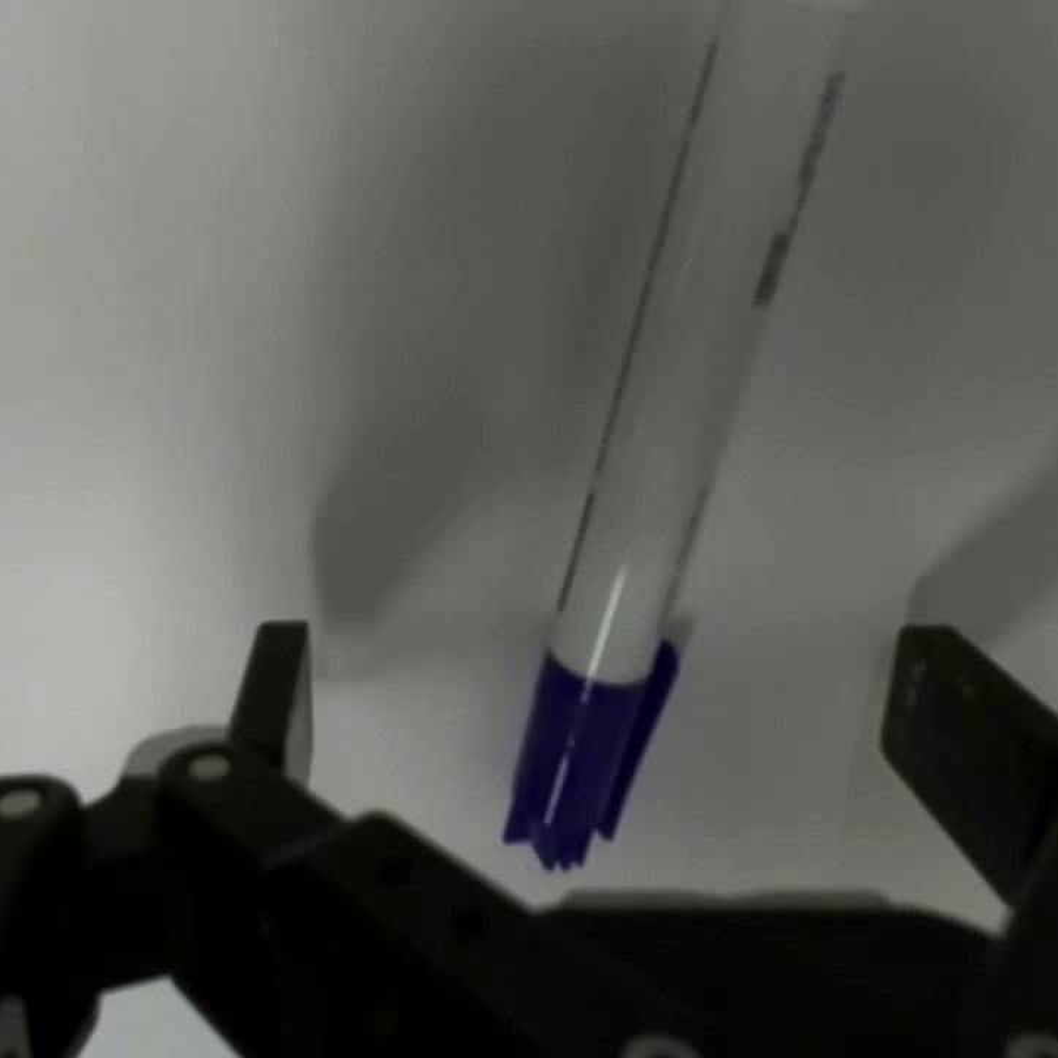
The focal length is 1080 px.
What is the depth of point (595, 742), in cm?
16.5
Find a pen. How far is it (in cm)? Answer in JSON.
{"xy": [767, 83], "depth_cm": 13.1}
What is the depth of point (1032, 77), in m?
0.129
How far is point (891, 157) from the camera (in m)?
0.135
